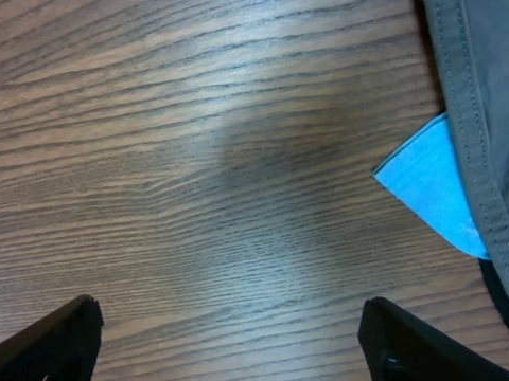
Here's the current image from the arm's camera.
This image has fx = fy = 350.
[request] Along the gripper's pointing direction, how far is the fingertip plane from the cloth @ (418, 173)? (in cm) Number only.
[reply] 8.9
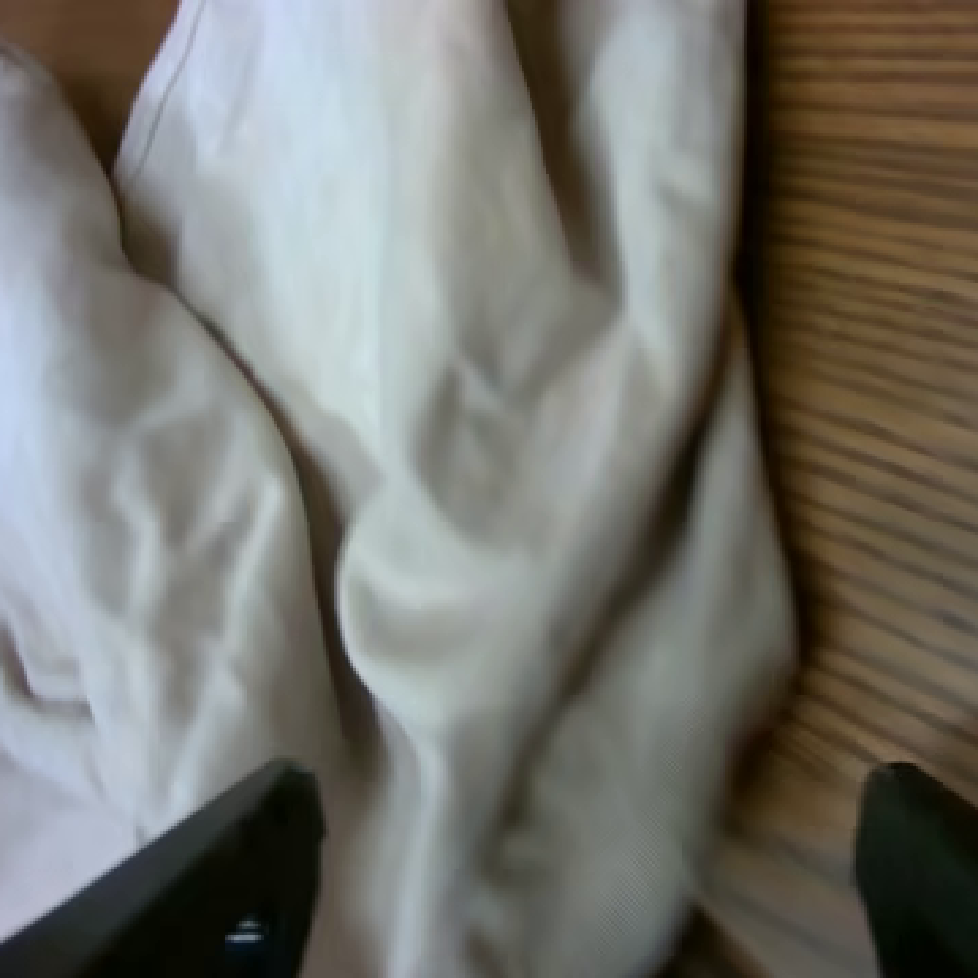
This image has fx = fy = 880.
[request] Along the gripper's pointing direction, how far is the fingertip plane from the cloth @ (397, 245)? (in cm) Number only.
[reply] 8.2
